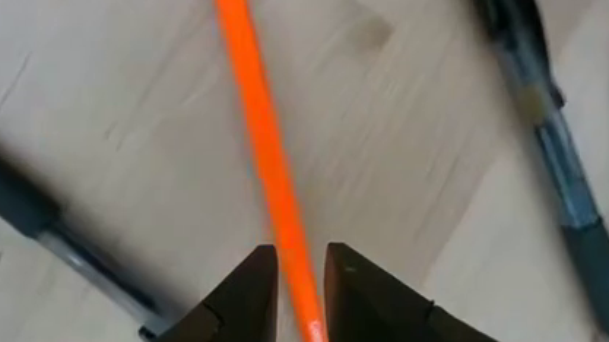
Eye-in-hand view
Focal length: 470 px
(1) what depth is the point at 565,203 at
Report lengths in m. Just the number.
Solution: 0.14
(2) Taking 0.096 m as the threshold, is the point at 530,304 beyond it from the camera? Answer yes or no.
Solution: Yes
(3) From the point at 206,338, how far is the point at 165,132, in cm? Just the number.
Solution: 7
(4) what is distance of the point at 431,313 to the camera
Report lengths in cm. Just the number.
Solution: 7
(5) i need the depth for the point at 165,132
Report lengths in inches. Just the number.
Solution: 5
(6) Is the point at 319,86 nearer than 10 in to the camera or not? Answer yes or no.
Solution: Yes
